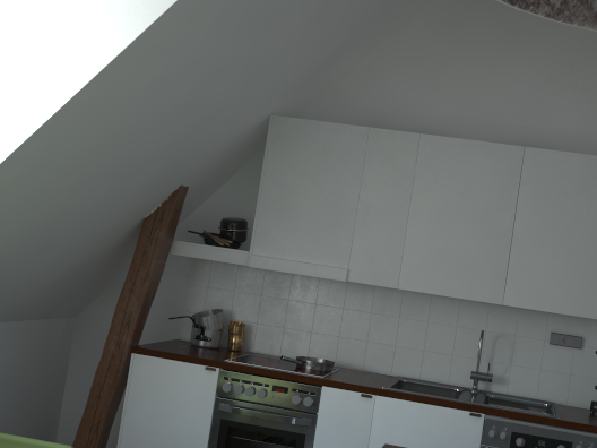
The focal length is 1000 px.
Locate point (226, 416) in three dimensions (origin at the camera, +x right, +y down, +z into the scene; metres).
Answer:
(-0.40, 1.07, 5.60)

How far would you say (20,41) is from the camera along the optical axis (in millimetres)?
4106

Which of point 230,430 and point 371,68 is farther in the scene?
point 371,68

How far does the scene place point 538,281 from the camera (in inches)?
219

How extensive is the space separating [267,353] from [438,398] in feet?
4.47

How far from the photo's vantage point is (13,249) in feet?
16.2

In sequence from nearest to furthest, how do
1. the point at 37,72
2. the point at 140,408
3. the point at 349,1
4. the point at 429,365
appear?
the point at 37,72 → the point at 349,1 → the point at 140,408 → the point at 429,365

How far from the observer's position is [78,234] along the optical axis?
5.39 m

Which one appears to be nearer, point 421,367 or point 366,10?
point 366,10

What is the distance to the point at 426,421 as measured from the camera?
5362mm

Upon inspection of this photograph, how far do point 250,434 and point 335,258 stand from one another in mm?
1101

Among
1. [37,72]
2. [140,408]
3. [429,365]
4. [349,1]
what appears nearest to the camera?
[37,72]

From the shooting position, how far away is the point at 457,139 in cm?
570

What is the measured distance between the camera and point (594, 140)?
5.98m

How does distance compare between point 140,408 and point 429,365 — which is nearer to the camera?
point 140,408

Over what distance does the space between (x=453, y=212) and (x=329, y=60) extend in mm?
1155

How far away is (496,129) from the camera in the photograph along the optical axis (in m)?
6.11

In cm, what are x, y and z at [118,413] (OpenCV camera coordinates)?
(-116, 122, 653)

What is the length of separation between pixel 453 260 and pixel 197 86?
5.97ft

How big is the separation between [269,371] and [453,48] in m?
2.31

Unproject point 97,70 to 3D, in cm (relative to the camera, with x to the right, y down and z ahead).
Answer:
(-80, -61, 402)

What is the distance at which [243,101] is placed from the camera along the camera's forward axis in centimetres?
544

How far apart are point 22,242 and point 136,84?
1114mm
